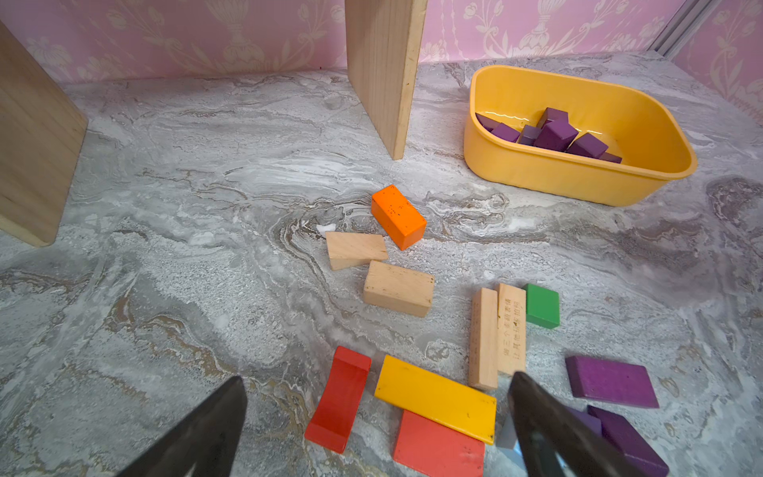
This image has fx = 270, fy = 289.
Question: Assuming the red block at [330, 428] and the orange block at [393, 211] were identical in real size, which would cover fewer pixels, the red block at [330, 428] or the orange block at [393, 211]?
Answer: The orange block

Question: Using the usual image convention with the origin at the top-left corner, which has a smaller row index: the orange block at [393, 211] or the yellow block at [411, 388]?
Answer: The orange block

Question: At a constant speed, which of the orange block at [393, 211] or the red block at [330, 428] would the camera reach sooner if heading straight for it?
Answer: The red block

